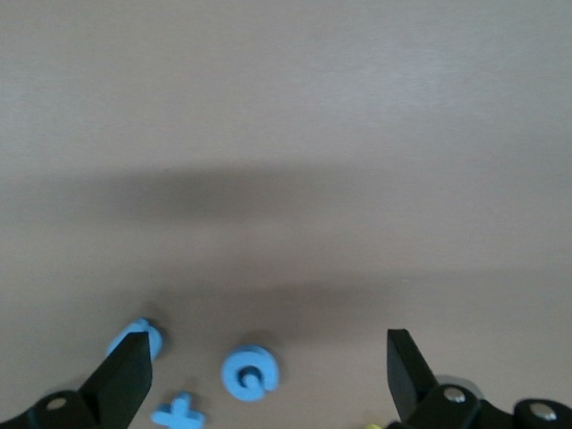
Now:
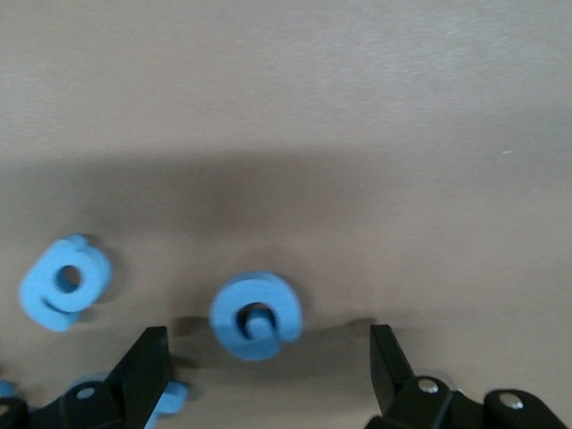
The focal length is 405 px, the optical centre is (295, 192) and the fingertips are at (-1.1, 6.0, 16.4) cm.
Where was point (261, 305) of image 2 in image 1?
[253, 368]
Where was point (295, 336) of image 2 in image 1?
[274, 387]
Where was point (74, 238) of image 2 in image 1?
[141, 321]
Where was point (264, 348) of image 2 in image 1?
[254, 393]
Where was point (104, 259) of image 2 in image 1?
[158, 334]
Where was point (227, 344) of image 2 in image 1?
[231, 389]
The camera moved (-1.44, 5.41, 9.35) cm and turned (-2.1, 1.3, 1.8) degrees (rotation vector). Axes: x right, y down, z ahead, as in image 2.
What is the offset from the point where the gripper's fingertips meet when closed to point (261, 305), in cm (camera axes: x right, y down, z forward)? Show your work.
Match in image 1: (253, 368)
Lens distortion: small
Corrected for the turn = (253, 368) rotated by (2.1, -1.3, -1.8) degrees = (250, 352)
Disparity in y = 352 − 305 = 47 px
Pixels from centre = 352 − 192 = 160 px
Depth = (focal length × move down − pixels from centre × move ahead) ÷ disparity = (405 × 5.41 − 160 × 9.35) ÷ 47 = (2191.05 − 1496) ÷ 47 = 695.05 ÷ 47 = 14.8 cm
Right of the camera = (x − centre x) × depth ÷ focal length = (261 − 295) × 14.8 ÷ 405 = -1.2 cm
Down from the camera = (y − centre y) × depth ÷ focal length = (305 − 192) × 14.8 ÷ 405 = 4.1 cm
Offset = (right, down, depth) − fingertips = (-1.2, 4.1, 14.8) − (-1.1, 6.0, 16.4) = (-0.1, -1.9, -1.6) cm
Between the fingers? no
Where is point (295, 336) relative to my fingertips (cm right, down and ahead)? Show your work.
Match in image 1: (274, 387)
Lens distortion: small, but there's too little parallax to triangulate reliably
Estimated depth ≈ 14.4 cm
Right of the camera = (x − centre x) × depth ÷ focal length = (295 − 295) × 14.4 ÷ 405 = 0.0 cm
Down from the camera = (y − centre y) × depth ÷ focal length = (336 − 192) × 14.4 ÷ 405 = 5.1 cm
Offset = (right, down, depth) − fingertips = (0.0, 5.1, 14.4) − (-1.1, 6.0, 16.4) = (1.1, -0.9, -2.0) cm
Between the fingers? maybe
